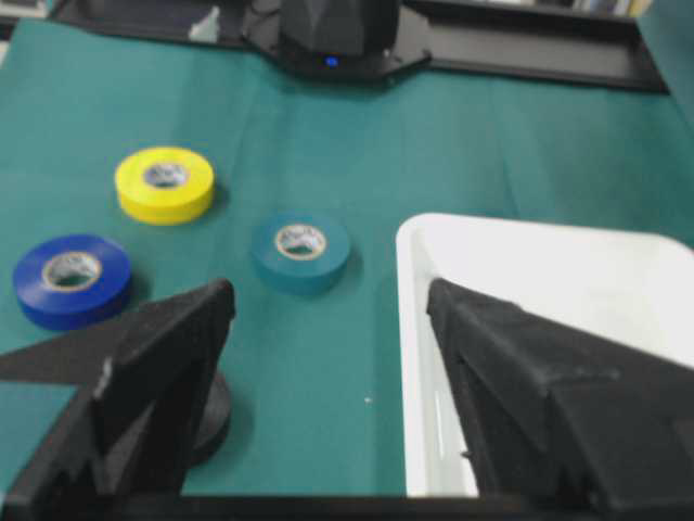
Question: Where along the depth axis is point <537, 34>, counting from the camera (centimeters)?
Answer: Looks like 85.1 centimeters.

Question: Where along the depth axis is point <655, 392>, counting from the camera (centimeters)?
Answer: Looks like 8.8 centimeters.

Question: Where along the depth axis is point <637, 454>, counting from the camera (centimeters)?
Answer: Looks like 7.9 centimeters.

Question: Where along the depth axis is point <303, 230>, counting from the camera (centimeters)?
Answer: Looks like 52.1 centimeters.

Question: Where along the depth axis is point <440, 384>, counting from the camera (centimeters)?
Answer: Looks like 44.8 centimeters.

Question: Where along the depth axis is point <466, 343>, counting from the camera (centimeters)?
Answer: Looks like 12.8 centimeters.

